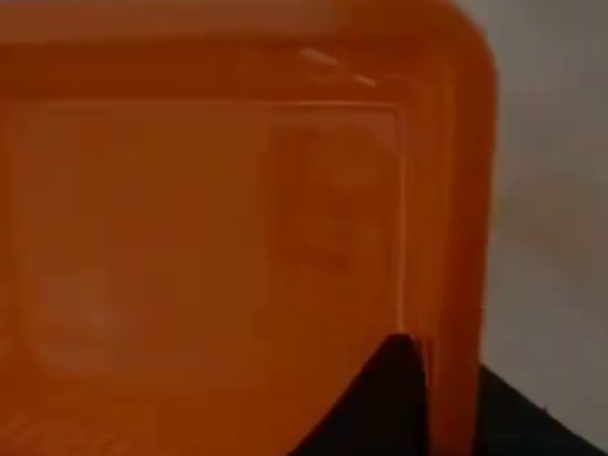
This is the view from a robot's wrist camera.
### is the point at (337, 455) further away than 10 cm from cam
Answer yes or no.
No.

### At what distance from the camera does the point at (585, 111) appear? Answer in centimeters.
17.2 cm from the camera.

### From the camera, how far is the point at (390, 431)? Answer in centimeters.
Around 6.8 cm.

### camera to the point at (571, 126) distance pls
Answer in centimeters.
17.4 cm.

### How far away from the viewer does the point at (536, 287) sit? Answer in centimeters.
Around 18.6 cm.

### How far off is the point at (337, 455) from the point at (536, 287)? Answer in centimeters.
My estimate is 13.9 cm.

